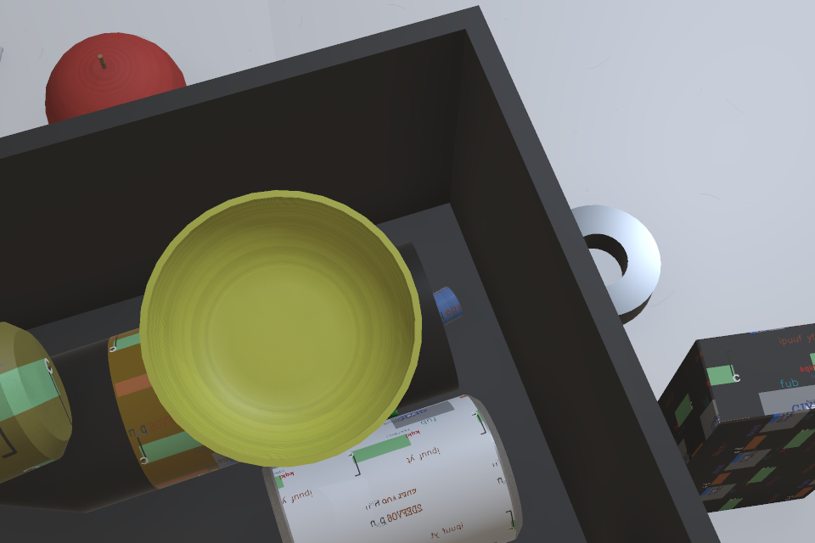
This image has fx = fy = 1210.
Query: Let me check the distance from the spot at (800,515) to the box seen at (746,417). (Unit: cm) A rough figure will do.
Result: 19
Query: Report the depth value at the box seen at (746,417). (Unit: cm) A rough figure will do.
Result: 47
Query: Need depth of the bowl seen at (280,328) from the camera. (Unit: cm) A rough figure will do.
Result: 54
